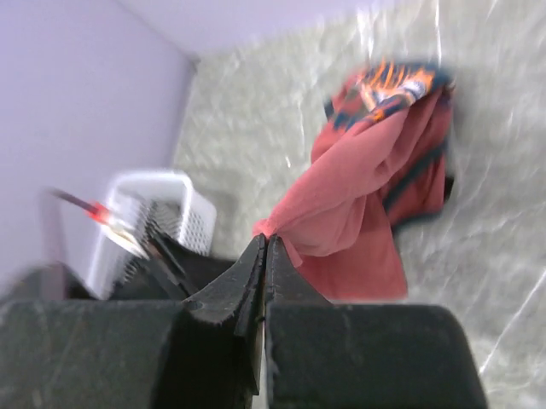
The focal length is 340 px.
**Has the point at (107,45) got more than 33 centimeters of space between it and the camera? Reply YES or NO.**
YES

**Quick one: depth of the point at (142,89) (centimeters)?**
76.4

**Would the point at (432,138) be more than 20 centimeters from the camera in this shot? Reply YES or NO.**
YES

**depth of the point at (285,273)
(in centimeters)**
9.9

